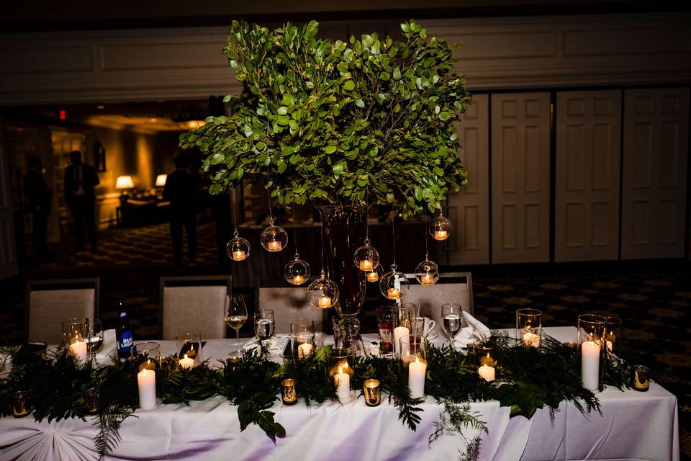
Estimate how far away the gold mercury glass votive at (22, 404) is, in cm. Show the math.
Edges: (21, 390), (21, 417)
Real size ≈ 8.0 cm
Size in the image = 417 - 390 = 27 px
Focal length ≈ 540 px
Depth = focal length × real size / size in the image = 540 × 8.0 / 27 = 160.0 cm
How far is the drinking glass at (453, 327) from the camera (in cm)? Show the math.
Edges: (451, 303), (451, 347)
Real size ≈ 16.6 cm
Size in the image = 347 - 303 = 44 px
Depth = focal length × real size / size in the image = 540 × 16.6 / 44 = 203.7 cm
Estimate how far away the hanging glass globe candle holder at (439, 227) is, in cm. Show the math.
Edges: (441, 213), (441, 241)
Real size ≈ 10.2 cm
Size in the image = 241 - 213 = 28 px
Depth = focal length × real size / size in the image = 540 × 10.2 / 28 = 196.7 cm
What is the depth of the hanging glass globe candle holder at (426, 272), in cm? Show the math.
Edges: (427, 259), (427, 285)
Real size ≈ 9.5 cm
Size in the image = 285 - 259 = 26 px
Depth = focal length × real size / size in the image = 540 × 9.5 / 26 = 197.3 cm
